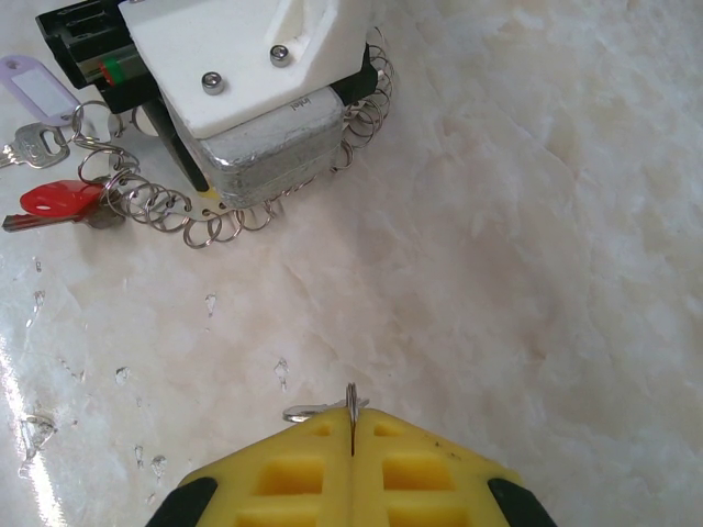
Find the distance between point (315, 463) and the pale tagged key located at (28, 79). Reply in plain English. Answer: Roughly 27.0 cm in a straight line.
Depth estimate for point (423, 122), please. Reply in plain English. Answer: I'd say 28.2 cm.
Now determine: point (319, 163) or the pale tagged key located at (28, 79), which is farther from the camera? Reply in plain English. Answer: The pale tagged key located at (28, 79) is further away.
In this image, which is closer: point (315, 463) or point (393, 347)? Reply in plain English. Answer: Point (315, 463) is in front.
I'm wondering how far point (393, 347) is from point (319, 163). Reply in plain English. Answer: 13.8 cm
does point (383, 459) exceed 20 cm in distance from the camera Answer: no
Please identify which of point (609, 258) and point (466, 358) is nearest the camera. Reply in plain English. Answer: Point (466, 358), I think.
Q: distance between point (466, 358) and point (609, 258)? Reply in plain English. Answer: About 12.8 cm.
